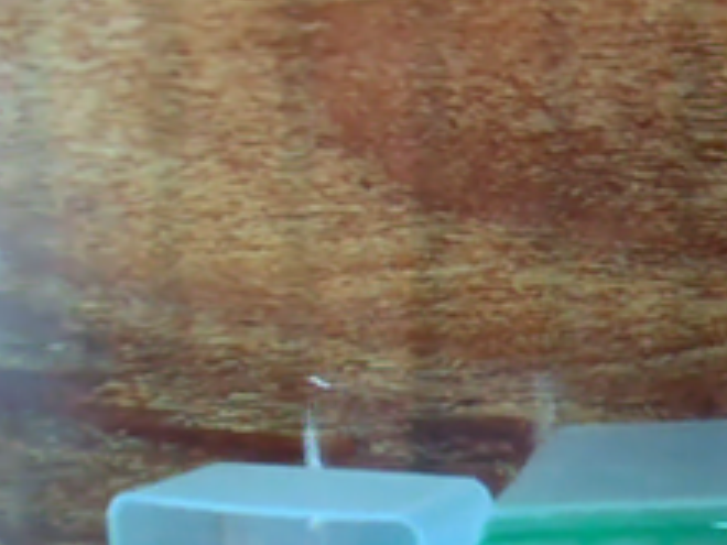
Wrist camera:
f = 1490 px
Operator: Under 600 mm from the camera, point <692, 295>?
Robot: Yes
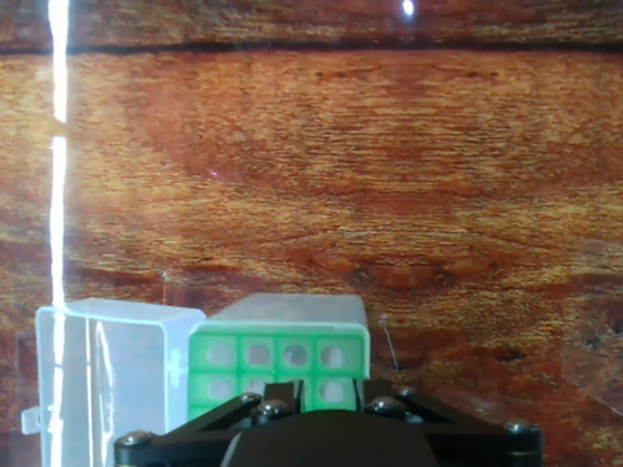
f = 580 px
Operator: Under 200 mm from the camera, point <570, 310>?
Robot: No
